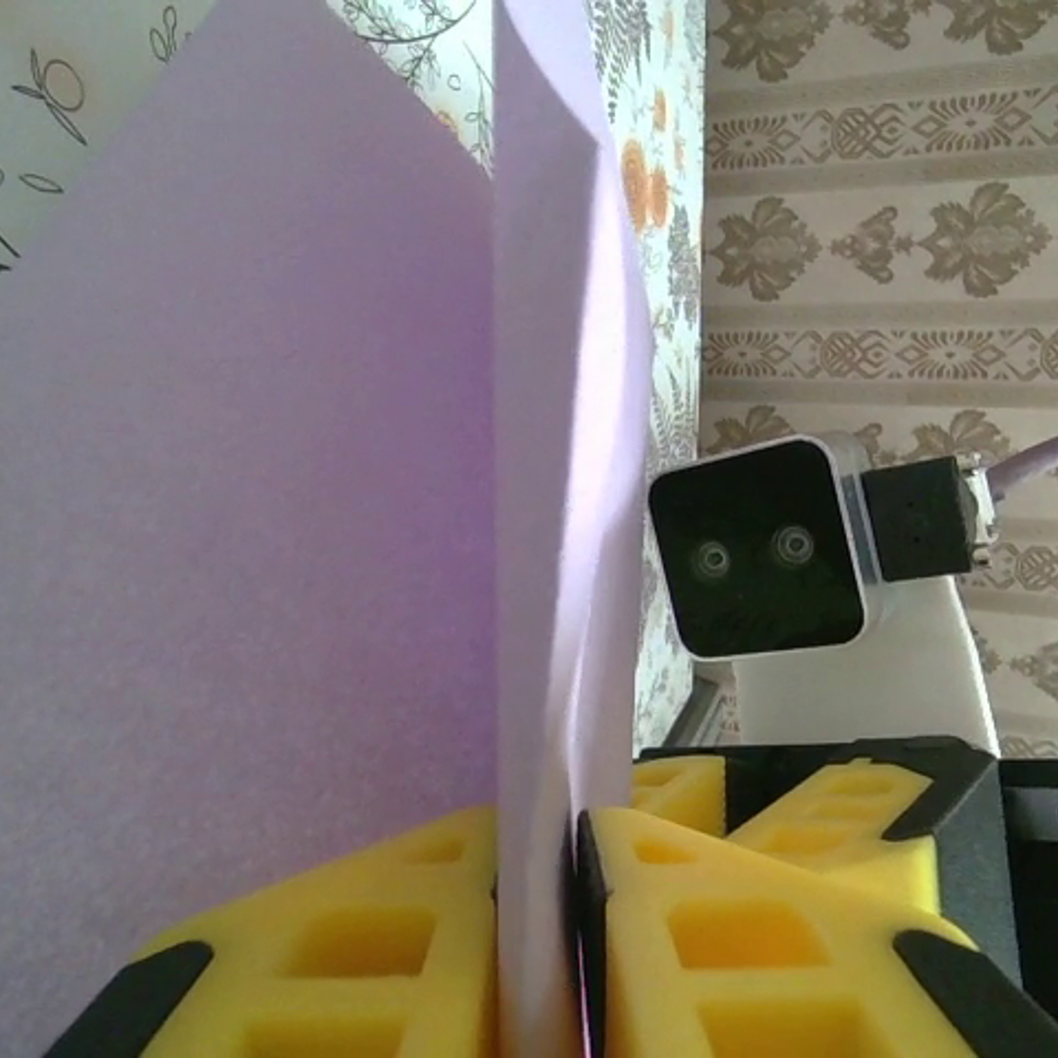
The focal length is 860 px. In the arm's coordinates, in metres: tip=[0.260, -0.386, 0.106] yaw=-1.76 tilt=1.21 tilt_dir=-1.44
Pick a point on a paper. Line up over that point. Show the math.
Paper: pixel (159, 649)
Where the gripper would land: (97, 756)
Offset right in the image ≈ 0.012 m
Offset up in the image ≈ 0.012 m
Image right, in the arm's axes = (cos(yaw), sin(yaw)) = (cos(-1.76), sin(-1.76)) = (-0.188, -0.982)
Image up, in the arm's axes = (-sin(yaw), cos(yaw)) = (0.982, -0.188)
Move = offset right · image right + offset up · image up = 0.012 · (-0.188, -0.982) + 0.012 · (0.982, -0.188) = (0.010, -0.014) m
Goal = tip + move = (0.260, -0.386) + (0.010, -0.014) = (0.270, -0.400) m
Distance to move = √(0.010² + (-0.014)²) = 0.017 m
Lined up before the move (within 0.02 m)? 0.017 < 0.02, so yes
